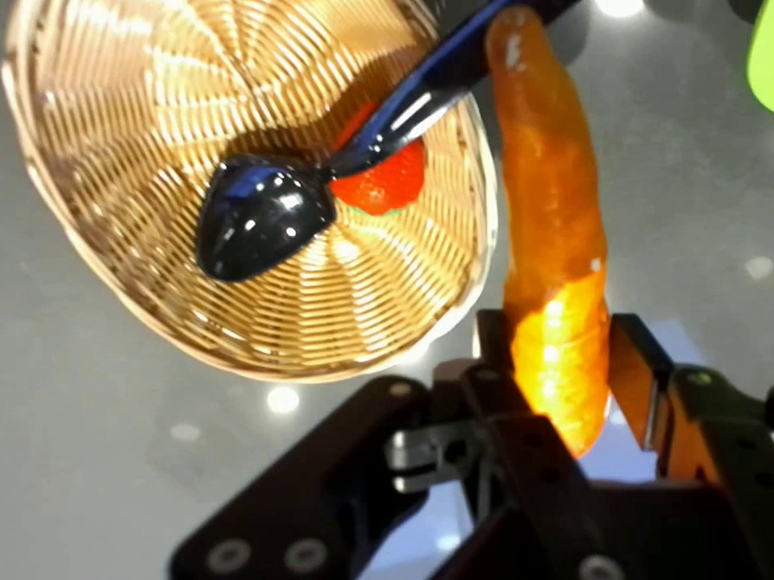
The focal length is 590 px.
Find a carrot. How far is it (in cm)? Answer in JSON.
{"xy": [556, 312], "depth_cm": 15.1}
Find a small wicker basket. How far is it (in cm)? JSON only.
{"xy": [155, 85], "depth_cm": 24.3}
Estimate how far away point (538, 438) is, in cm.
9.7
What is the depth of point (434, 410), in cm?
12.1
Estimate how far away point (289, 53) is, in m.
0.25
